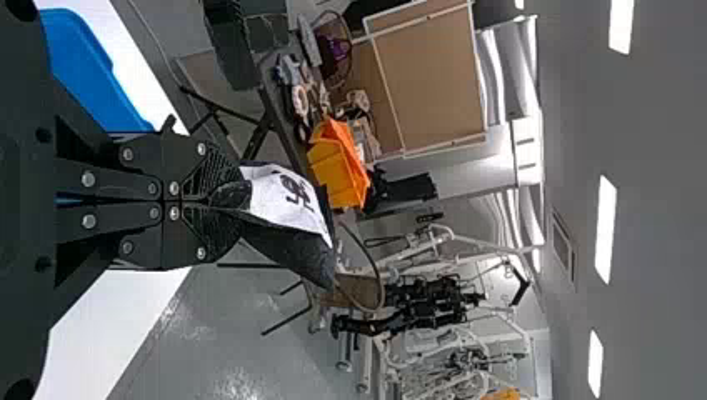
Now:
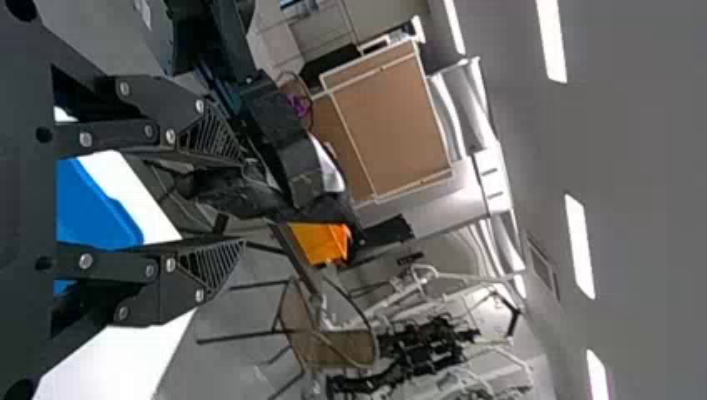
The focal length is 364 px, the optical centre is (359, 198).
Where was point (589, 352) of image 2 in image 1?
[593, 333]
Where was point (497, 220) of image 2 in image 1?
[525, 192]
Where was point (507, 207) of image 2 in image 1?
[537, 180]
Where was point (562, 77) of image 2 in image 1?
[624, 47]
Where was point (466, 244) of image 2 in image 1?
[489, 211]
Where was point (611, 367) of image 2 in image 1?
[609, 348]
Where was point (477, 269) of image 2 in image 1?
[496, 237]
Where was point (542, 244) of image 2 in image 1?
[567, 222]
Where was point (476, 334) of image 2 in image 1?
[481, 298]
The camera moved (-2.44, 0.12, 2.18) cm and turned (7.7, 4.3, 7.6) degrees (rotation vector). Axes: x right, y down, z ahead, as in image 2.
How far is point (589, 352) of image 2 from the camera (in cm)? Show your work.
Same point in image 1: (593, 333)
Lens distortion: small
With the camera's turn undone = (593, 333) rotated by (-7.7, -4.3, -7.6) degrees = (586, 352)
Disparity in x = 586 - 589 = -3 px, too small to triangulate
Depth by eye ≈ 433.0 cm
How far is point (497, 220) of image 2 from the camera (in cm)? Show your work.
Same point in image 1: (525, 192)
Lens distortion: small
With the camera's turn undone = (525, 192) rotated by (-7.7, -4.3, -7.6) degrees = (495, 221)
Disparity in x = 495 - 497 = -2 px, too small to triangulate
Depth by eye ≈ 502.2 cm
